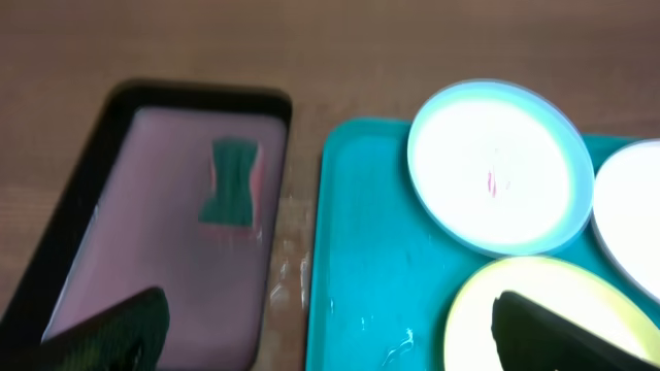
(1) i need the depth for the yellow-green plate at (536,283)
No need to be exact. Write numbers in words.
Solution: two hundred ninety-one millimetres
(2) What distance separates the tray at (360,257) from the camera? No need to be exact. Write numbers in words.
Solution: three hundred six millimetres
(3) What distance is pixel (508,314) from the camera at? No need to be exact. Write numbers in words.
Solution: eighty-seven millimetres
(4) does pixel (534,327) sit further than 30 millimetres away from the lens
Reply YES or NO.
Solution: YES
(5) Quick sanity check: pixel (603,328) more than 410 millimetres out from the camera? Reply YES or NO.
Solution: NO
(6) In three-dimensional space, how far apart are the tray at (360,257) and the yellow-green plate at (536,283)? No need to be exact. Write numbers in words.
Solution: one hundred fifty-six millimetres
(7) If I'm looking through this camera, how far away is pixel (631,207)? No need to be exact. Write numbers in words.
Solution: three hundred thirty millimetres
